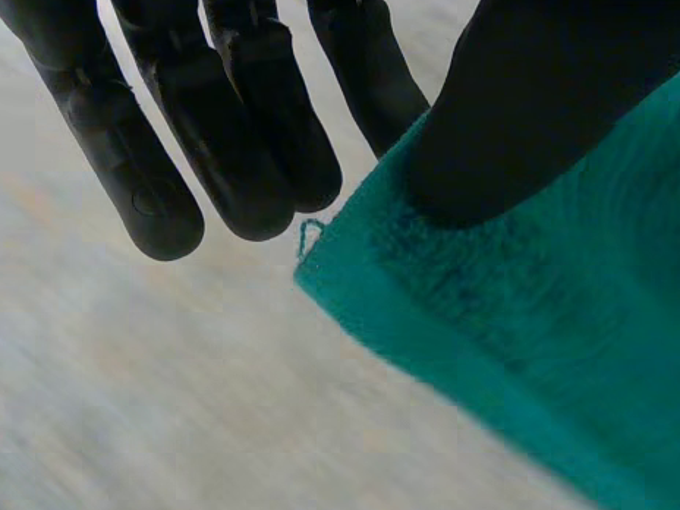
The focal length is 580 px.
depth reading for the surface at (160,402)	52.4 cm
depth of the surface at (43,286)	54.6 cm
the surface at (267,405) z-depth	52.1 cm
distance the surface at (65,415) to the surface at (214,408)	14.1 cm
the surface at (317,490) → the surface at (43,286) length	32.3 cm
